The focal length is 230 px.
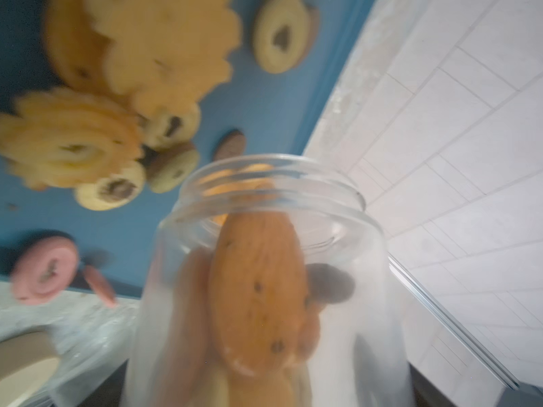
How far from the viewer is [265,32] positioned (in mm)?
123

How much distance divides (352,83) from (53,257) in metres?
0.342

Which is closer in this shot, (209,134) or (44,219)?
(44,219)

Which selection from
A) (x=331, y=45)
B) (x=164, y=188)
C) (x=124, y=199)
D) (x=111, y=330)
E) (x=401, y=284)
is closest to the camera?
(x=124, y=199)

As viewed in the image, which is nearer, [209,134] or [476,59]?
[209,134]

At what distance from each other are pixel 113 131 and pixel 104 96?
11 mm

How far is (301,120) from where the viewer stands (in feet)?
0.829

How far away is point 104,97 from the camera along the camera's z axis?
0.268ft

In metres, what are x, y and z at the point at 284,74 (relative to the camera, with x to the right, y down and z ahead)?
(0.009, -0.085, 0.166)

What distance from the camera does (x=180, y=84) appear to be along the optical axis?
92mm

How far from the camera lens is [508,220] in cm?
49.7

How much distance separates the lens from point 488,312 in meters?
0.685

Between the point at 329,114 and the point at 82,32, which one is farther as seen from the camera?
the point at 329,114

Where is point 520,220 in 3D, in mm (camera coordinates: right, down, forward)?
(515, 34, 482)

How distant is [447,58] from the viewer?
415mm

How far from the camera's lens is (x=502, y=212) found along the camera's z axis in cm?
49.6

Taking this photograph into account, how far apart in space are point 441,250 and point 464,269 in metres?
0.074

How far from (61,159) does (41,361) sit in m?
0.181

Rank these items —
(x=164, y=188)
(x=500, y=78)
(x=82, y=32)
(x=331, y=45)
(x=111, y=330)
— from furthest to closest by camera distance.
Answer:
1. (x=500, y=78)
2. (x=111, y=330)
3. (x=331, y=45)
4. (x=164, y=188)
5. (x=82, y=32)

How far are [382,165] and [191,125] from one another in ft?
2.020

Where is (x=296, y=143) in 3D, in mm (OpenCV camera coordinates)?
(31, -70, 291)

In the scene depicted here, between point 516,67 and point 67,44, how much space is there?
54.7 cm

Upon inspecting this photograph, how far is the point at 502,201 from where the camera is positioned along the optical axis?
485 mm
